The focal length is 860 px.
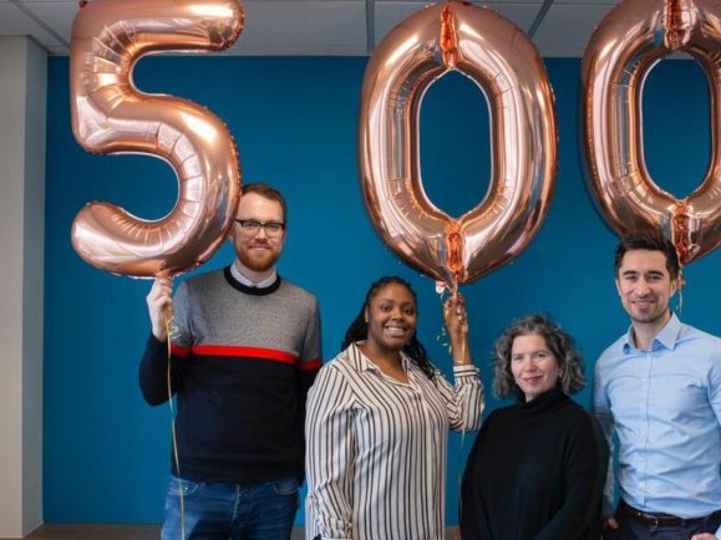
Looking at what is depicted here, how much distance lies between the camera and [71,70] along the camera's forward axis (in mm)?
2148

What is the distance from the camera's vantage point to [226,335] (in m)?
2.14

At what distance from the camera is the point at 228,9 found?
6.85 ft

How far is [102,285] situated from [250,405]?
39.4 inches

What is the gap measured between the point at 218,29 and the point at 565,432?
1242 millimetres

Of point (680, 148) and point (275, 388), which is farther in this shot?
point (680, 148)

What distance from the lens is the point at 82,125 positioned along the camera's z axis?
2.13m

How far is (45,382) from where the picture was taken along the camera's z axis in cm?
287

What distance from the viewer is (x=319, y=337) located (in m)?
2.26

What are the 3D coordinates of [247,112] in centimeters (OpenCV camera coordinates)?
(-37, -51, 285)

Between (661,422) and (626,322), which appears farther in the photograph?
(626,322)

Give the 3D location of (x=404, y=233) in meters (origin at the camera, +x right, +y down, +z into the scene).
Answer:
(0.11, -0.09, 2.08)

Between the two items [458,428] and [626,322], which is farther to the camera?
[626,322]

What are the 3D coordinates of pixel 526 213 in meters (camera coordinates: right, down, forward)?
(0.40, -0.14, 2.06)

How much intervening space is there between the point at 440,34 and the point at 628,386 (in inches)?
37.4

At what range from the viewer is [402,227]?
6.82 ft

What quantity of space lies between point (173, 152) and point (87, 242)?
0.94 feet

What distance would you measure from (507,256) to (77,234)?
102 cm

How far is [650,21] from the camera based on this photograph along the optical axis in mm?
2081

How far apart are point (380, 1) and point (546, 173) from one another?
2.25 feet

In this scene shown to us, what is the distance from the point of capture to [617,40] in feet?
6.93
